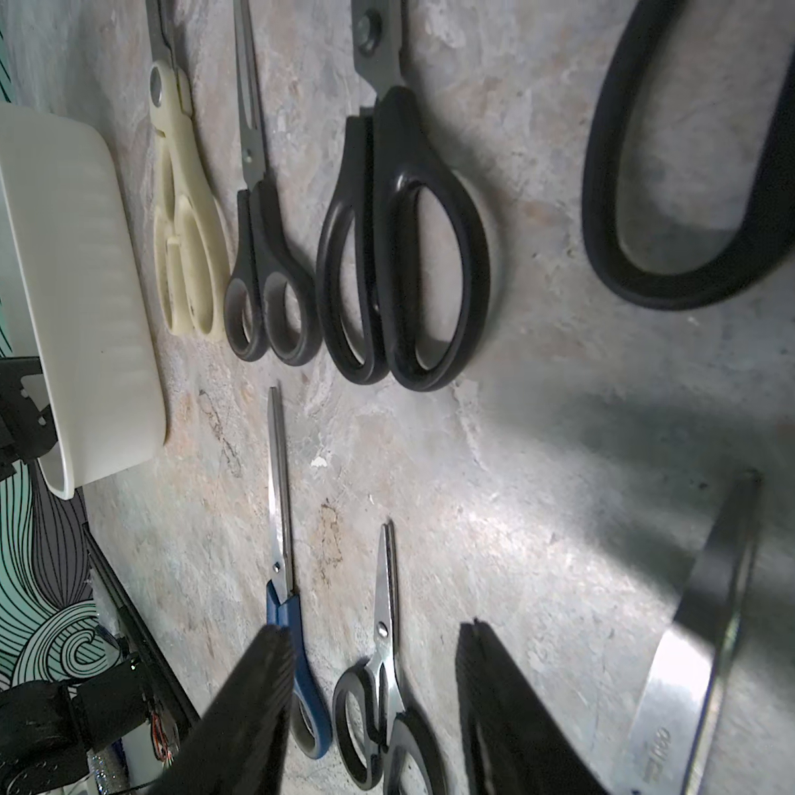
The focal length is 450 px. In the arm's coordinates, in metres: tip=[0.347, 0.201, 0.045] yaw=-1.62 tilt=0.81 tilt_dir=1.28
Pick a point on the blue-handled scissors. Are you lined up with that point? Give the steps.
Blue-handled scissors: at (312, 724)
Where the gripper would land if lowered vertically: (487, 548)
Offset right in the image ~ -0.079 m
Offset up in the image ~ -0.127 m
Image right, in the arm's axes = (cos(yaw), sin(yaw)) = (cos(-1.62), sin(-1.62)) = (-0.049, -0.999)
Image up, in the arm's axes = (-sin(yaw), cos(yaw)) = (0.999, -0.049)
Move = offset right * image right + offset up * image up = -0.079 * (-0.049, -0.999) + (-0.127) * (0.999, -0.049) = (-0.123, 0.085) m
Goal = tip + move = (0.347, 0.201) + (-0.123, 0.085) = (0.224, 0.286) m
Length of the move = sqrt((-0.123)**2 + 0.085**2) = 0.150 m
Lined up (within 0.02 m)? 0.150 >= 0.02, so no
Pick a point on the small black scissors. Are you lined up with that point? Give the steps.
Small black scissors: at (391, 163)
Where the gripper would land if lowered vertically: (487, 548)
Offset right in the image ~ -0.030 m
Offset up in the image ~ 0.095 m
Image right, in the arm's axes = (cos(yaw), sin(yaw)) = (cos(-1.62), sin(-1.62)) = (-0.049, -0.999)
Image up, in the arm's axes = (-sin(yaw), cos(yaw)) = (0.999, -0.049)
Move = offset right * image right + offset up * image up = -0.030 * (-0.049, -0.999) + 0.095 * (0.999, -0.049) = (0.096, 0.025) m
Goal = tip + move = (0.347, 0.201) + (0.096, 0.025) = (0.443, 0.226) m
Length of the move = sqrt(0.096**2 + 0.025**2) = 0.099 m
Lined up (within 0.02 m)? 0.099 >= 0.02, so no
